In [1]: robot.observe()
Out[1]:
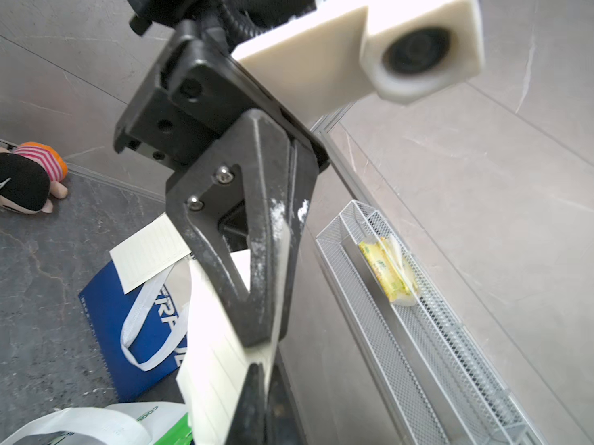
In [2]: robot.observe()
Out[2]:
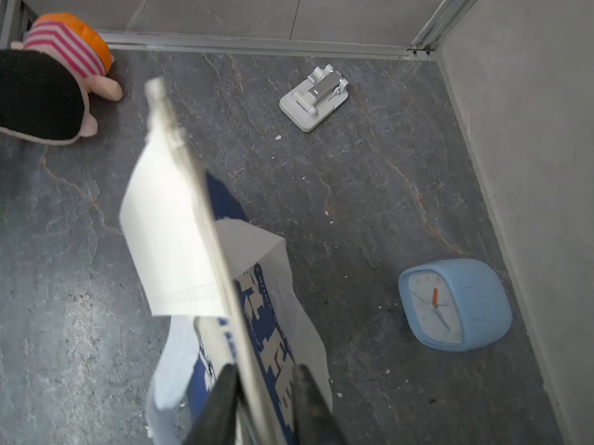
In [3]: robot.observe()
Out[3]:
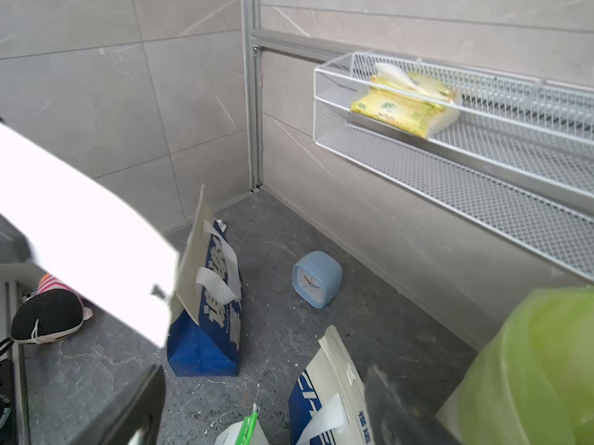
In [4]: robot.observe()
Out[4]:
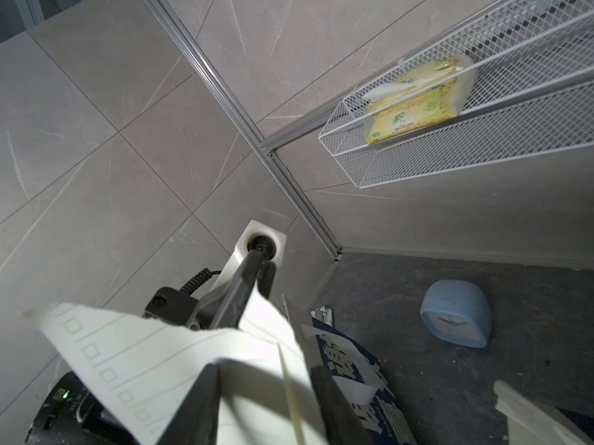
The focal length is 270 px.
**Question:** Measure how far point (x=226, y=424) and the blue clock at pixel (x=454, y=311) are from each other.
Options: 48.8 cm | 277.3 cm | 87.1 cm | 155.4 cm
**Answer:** 48.8 cm

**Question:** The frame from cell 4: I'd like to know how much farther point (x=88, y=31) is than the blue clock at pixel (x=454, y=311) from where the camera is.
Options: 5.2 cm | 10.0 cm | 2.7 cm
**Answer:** 10.0 cm

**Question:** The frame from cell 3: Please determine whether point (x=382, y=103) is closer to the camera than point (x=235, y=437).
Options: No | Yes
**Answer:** No

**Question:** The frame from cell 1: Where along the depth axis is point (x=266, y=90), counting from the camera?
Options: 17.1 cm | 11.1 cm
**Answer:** 11.1 cm

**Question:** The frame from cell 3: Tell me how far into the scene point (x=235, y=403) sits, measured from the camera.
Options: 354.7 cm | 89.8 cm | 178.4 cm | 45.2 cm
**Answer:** 45.2 cm

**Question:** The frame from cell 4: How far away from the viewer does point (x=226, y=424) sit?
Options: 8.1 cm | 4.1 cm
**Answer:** 8.1 cm

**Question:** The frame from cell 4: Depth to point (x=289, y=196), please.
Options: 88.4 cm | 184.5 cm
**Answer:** 88.4 cm

